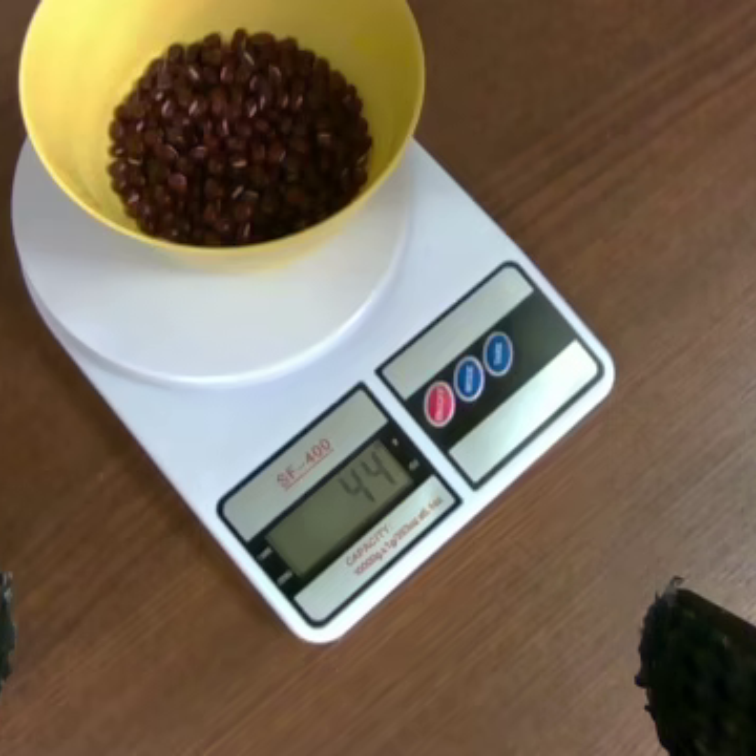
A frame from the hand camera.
At full length, the display near (349, 500) measures close to 5.1 cm.
The true width of the display near (349, 500) is 1.9 cm.
The camera is separated from the white scale near (341, 389) by 24.3 cm.
The direct distance between the white scale near (341, 389) and the display near (349, 500) works out to 3.9 cm.
Seen from the camera, the yellow bowl near (93, 38) lies at a depth of 21.9 cm.
